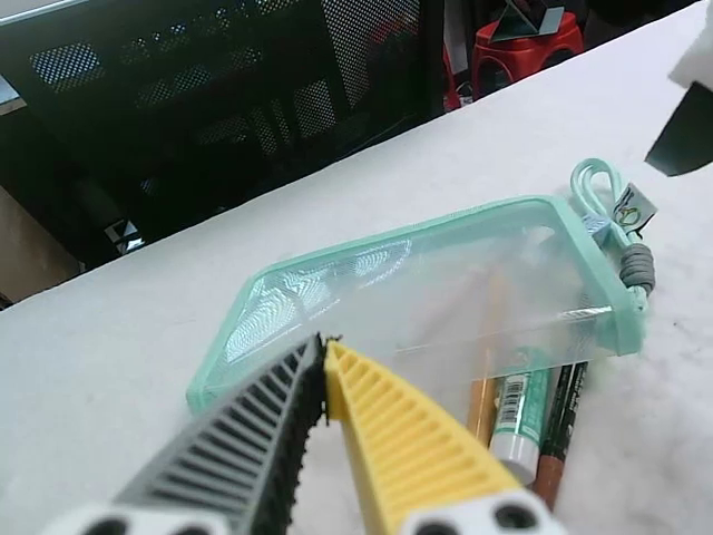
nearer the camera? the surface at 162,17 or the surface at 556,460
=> the surface at 556,460
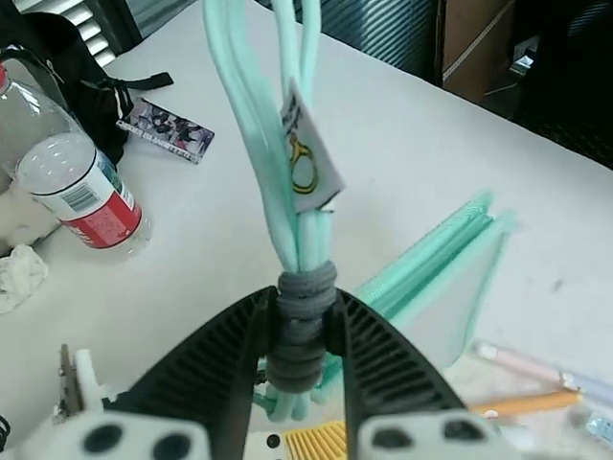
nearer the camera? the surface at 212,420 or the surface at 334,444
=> the surface at 212,420
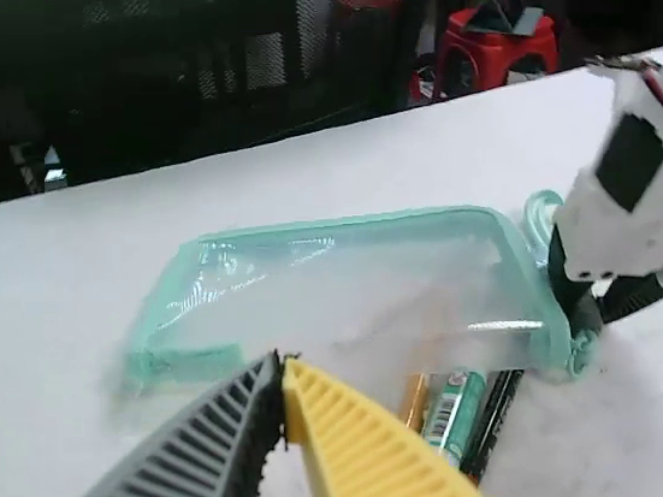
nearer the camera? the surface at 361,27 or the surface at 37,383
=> the surface at 37,383
